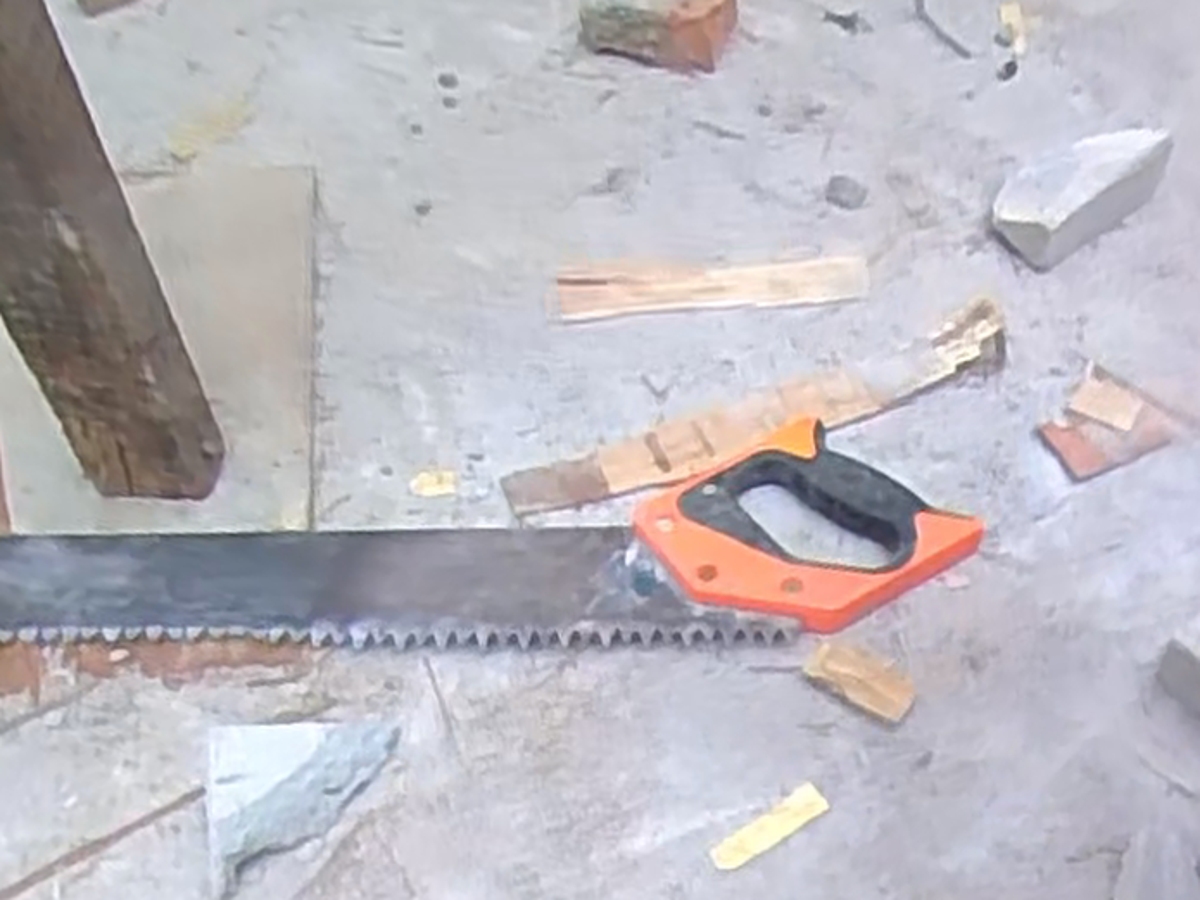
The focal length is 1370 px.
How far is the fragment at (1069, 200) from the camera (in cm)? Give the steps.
Opposite edges: (998, 241), (1167, 133)
Actual size ≈ 12.4 cm
Apparent size = √((1167 − 998)² + (241 − 133)²) = 201 px
Depth = focal length × actual size ÷ apparent size = 1370 × 12.4 ÷ 201 = 84.5 cm
